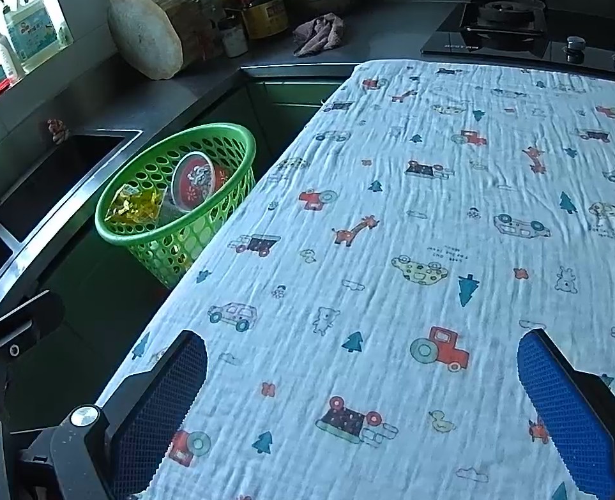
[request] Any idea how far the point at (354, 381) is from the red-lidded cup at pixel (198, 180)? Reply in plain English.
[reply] About 416 mm apart.
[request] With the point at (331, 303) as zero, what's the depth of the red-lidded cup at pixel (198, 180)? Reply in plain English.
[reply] By about 244 mm.
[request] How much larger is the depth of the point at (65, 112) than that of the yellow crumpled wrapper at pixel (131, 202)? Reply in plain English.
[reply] Depth difference is 424 mm.
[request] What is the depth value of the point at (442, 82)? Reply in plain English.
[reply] Approximately 560 mm.
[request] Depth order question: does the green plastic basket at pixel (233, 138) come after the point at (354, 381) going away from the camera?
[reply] yes
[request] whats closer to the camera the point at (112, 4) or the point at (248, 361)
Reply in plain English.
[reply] Closer: the point at (248, 361)
